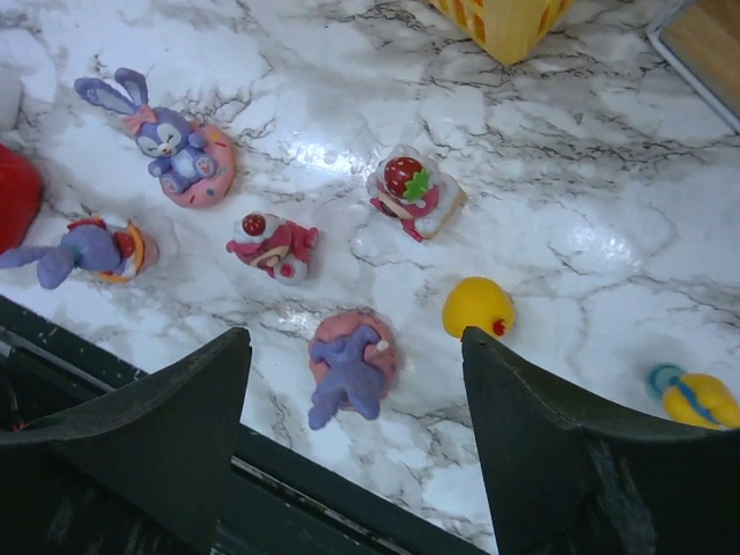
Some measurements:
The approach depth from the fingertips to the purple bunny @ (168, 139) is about 18.1 cm.
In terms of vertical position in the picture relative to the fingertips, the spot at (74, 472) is further down.
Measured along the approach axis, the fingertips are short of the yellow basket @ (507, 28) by 15.1 cm.
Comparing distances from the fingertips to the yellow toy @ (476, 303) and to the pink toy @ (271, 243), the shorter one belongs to the yellow toy.
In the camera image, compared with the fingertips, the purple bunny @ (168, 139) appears higher.
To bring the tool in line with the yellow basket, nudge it right.
